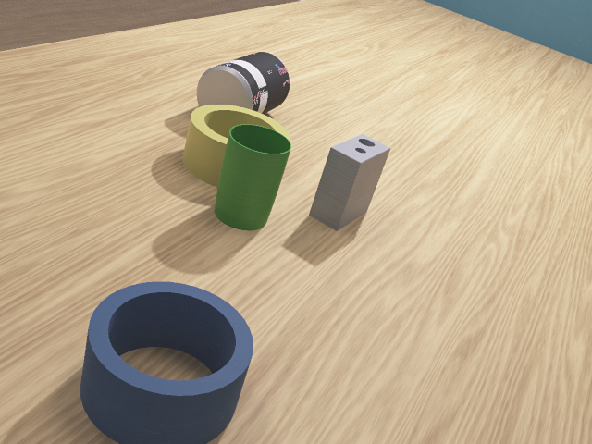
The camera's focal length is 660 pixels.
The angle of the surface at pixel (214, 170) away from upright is 0°.
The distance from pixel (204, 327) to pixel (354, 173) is 0.241 metres.
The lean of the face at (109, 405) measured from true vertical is 0°.
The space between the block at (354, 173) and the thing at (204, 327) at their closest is 0.227 metres.
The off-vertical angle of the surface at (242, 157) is 0°.
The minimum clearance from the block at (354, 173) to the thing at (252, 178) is 0.045 metres.
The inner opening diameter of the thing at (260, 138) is 0.054 metres.
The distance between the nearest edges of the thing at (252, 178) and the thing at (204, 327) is 0.158 metres.
